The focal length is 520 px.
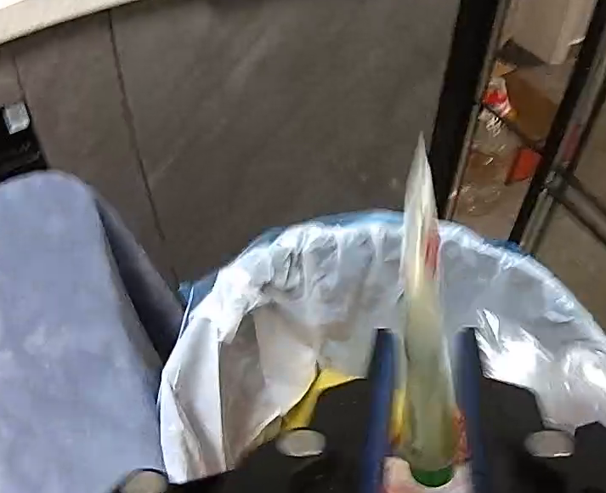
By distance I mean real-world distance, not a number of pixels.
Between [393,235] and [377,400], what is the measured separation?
217 millimetres

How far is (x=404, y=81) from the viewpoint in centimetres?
78.4

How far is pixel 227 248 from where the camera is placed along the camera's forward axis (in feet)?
2.85

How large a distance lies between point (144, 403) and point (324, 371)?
175 millimetres

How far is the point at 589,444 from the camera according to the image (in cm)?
7.1

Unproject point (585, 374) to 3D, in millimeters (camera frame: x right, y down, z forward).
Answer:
(155, 76, 259)

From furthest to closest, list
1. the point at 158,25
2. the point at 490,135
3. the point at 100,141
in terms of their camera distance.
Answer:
1. the point at 490,135
2. the point at 100,141
3. the point at 158,25

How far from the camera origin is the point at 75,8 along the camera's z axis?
46.9 centimetres

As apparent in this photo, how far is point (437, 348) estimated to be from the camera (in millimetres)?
131

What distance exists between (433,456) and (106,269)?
24.3 centimetres

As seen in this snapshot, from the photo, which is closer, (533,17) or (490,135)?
(490,135)

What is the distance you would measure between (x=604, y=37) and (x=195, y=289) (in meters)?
0.60

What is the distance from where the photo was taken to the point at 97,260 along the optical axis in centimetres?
30.9

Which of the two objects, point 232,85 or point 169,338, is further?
point 232,85

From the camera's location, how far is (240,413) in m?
0.34

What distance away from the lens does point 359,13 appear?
0.65 metres

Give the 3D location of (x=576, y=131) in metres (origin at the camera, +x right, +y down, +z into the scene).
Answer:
(0.398, -0.169, 0.679)
